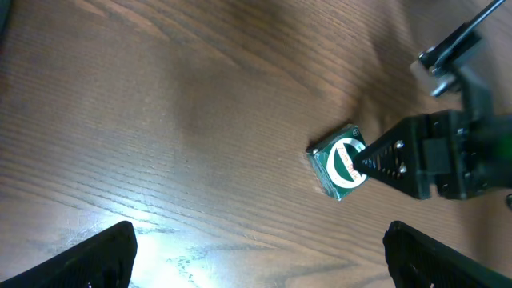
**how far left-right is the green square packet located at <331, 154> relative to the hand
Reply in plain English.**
The left/right gap between the gripper fingers and the green square packet located at <331, 154> measures 8.0 centimeters to the right.

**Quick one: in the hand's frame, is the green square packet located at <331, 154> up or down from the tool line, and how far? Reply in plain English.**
The up/down move of the end effector in its own frame that lines it up with the green square packet located at <331, 154> is 6.1 centimeters down.

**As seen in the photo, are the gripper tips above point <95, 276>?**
Yes.

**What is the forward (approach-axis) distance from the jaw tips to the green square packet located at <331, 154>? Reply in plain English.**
Counting only the direction the gripper points, the green square packet located at <331, 154> is ahead of the jaw tips by 17.7 centimeters.

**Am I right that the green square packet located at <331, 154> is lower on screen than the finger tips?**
No.

